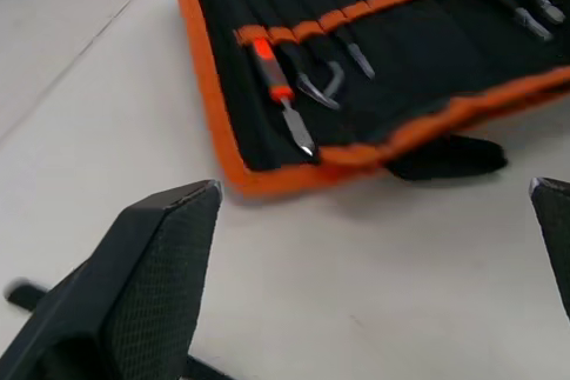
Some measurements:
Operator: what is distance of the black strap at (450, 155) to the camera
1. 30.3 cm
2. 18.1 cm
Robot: 2
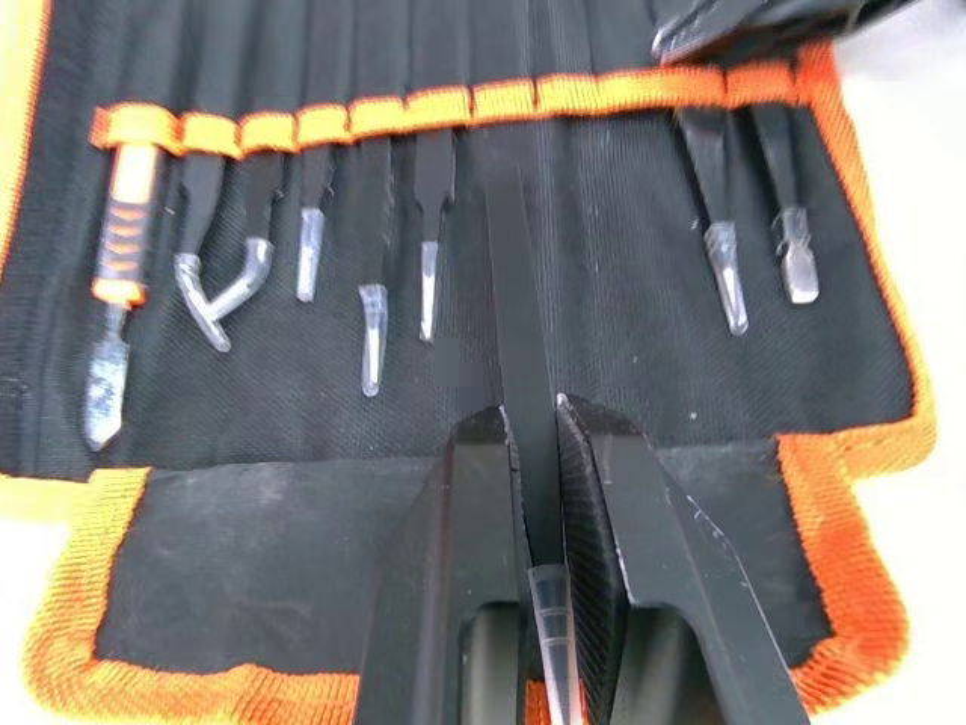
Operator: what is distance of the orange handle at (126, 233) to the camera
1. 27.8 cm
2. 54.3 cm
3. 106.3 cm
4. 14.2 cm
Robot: 4
